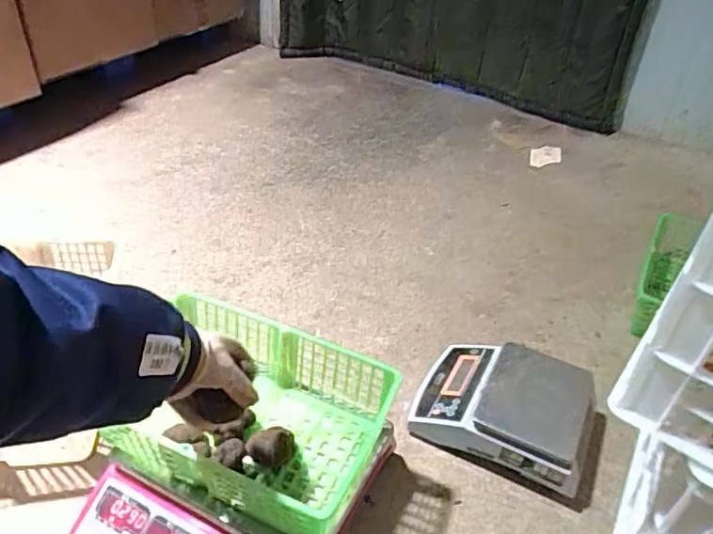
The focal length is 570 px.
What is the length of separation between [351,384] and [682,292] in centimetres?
40.6

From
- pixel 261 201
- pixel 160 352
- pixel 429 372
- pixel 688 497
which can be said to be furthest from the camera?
pixel 261 201

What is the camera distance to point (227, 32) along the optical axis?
2260 mm

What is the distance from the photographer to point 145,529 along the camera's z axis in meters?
0.679

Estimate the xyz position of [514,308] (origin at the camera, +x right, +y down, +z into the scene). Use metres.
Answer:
(0.312, 0.083, 1.140)

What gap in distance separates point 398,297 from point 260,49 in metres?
1.576

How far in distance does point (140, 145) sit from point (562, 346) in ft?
3.957

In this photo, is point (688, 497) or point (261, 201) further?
point (261, 201)

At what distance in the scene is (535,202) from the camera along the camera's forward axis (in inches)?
57.27

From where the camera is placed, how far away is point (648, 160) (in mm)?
1643

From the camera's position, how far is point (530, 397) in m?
0.843

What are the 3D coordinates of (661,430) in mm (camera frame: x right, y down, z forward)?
(291, 156, 549)

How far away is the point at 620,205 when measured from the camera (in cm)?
143.3

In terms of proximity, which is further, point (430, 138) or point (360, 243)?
point (430, 138)

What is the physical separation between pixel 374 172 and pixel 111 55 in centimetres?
88.1

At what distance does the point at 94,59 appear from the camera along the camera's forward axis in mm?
1696

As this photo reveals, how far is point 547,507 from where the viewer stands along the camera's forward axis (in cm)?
80.0

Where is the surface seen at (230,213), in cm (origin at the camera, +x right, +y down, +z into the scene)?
(-29.6, -12.5, 135.4)

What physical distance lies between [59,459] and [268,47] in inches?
76.61

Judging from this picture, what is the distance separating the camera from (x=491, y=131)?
184.4cm

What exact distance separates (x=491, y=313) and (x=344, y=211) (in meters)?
0.462

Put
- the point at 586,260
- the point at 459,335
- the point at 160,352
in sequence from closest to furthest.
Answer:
the point at 160,352 < the point at 459,335 < the point at 586,260

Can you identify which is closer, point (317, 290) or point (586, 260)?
point (317, 290)
